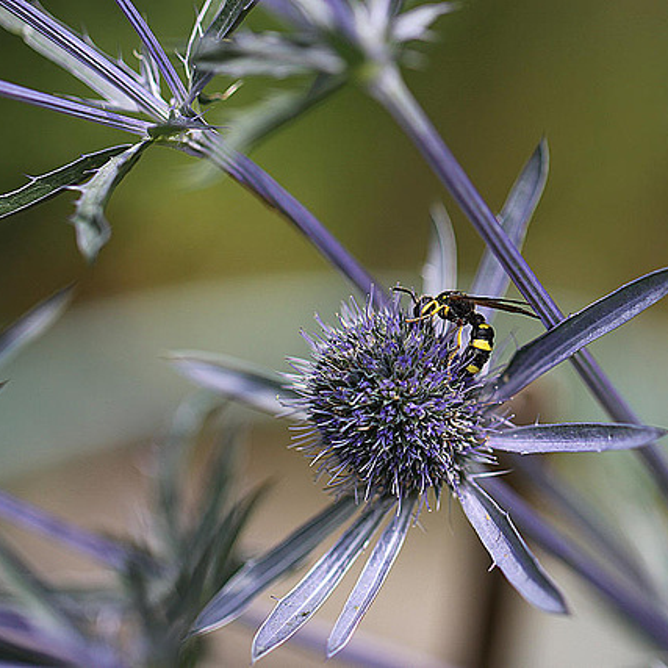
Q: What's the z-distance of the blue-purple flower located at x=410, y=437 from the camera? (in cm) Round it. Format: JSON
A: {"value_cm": 10}
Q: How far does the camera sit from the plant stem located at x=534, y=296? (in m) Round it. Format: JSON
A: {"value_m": 0.10}
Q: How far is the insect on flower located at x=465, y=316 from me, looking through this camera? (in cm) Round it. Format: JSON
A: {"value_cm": 11}
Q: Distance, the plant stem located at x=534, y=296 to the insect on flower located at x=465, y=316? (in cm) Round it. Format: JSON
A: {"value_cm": 1}
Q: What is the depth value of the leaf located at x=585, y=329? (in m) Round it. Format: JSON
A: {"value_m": 0.10}
